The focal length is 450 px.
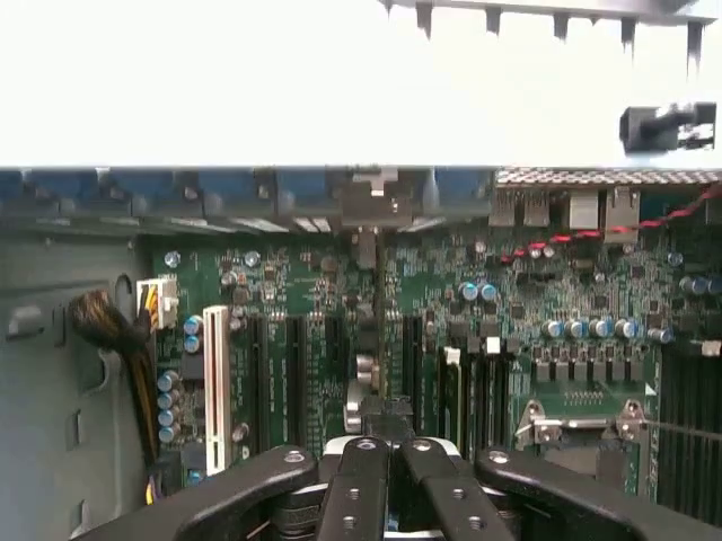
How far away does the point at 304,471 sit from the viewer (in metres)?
0.10

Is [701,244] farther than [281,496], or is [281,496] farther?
[701,244]

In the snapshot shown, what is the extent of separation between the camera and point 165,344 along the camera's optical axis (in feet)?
0.77

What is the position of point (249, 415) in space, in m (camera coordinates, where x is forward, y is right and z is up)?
(0.236, -0.059, -0.074)

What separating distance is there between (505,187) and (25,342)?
7.92 inches

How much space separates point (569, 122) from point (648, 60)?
0.23m

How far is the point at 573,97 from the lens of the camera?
0.838 feet

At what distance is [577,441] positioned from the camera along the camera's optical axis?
0.24 meters

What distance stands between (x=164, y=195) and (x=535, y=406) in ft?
0.70

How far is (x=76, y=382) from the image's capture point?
17.8 centimetres

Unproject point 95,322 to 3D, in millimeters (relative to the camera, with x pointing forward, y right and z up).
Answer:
(166, -99, -18)

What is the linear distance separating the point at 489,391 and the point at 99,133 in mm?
213

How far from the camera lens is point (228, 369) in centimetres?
23.3

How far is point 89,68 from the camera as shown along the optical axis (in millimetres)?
82

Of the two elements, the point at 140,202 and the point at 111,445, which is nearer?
the point at 140,202

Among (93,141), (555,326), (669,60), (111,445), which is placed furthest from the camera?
(669,60)

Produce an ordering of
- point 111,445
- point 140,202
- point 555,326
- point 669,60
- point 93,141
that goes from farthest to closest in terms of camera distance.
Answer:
point 669,60
point 555,326
point 111,445
point 140,202
point 93,141

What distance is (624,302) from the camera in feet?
0.79

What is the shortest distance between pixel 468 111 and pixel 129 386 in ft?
0.69

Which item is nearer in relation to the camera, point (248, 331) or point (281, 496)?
point (281, 496)

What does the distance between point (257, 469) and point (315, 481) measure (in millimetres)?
13

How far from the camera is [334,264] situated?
0.768ft

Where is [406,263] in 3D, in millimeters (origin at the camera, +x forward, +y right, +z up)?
(237, 25, 7)
